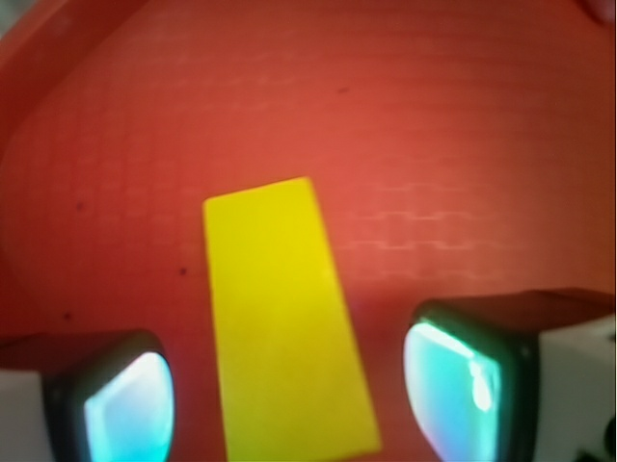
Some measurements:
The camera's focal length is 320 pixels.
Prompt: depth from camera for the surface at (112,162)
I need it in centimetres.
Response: 11.6 centimetres

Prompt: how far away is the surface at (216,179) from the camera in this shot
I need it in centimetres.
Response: 11.4 centimetres

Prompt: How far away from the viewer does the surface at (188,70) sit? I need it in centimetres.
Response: 12.0 centimetres

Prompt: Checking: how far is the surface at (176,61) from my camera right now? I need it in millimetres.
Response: 121 millimetres

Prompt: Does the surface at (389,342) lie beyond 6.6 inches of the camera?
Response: nope

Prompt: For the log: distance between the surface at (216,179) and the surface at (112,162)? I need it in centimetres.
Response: 4.1 centimetres

